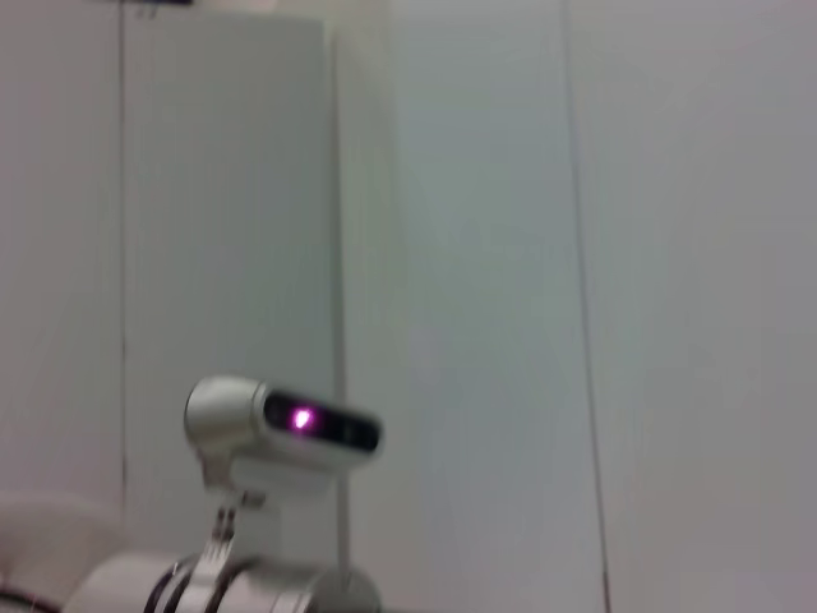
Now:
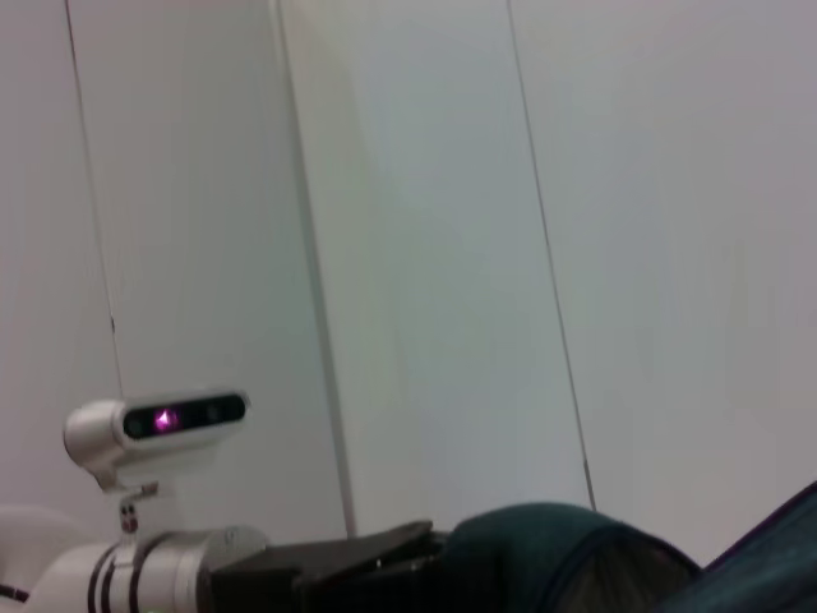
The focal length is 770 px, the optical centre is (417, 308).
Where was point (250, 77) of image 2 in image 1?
[293, 118]
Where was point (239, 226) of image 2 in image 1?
[264, 268]
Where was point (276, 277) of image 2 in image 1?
[296, 325]
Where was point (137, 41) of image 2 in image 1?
[182, 73]
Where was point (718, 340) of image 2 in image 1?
[782, 464]
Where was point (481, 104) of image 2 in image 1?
[526, 165]
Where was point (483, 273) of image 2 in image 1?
[512, 348]
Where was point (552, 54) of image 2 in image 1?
[609, 118]
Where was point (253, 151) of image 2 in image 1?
[287, 193]
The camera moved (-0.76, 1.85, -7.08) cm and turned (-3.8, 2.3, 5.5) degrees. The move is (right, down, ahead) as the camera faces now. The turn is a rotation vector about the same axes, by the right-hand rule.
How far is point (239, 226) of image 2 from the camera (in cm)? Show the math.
Match in image 1: (264, 268)
Lens distortion: small
Without the rotation = (264, 268) rotated by (3.8, -2.3, -5.5) degrees = (225, 233)
Shift in x = 225 − 239 = -14 px
Pixels from centre = 225 − 417 = -192 px
Depth = (focal length × move right − pixels from centre × move ahead) ÷ shift = (770 × (-0.76) − (-192) × (-7.08)) ÷ (-14) = (-585.2 − 1359.36) ÷ (-14) = -1944.56 ÷ (-14) = 138.9 cm
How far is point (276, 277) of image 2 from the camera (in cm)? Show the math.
Match in image 1: (296, 325)
Lens distortion: small
Without the rotation = (296, 325) rotated by (3.8, -2.3, -5.5) degrees = (264, 287)
Shift in x = 264 − 276 = -12 px
Pixels from centre = 264 − 417 = -153 px
Depth = (focal length × move right − pixels from centre × move ahead) ÷ shift = (770 × (-0.76) − (-153) × (-7.08)) ÷ (-12) = (-585.2 − 1083.24) ÷ (-12) = -1668.44 ÷ (-12) = 139.0 cm
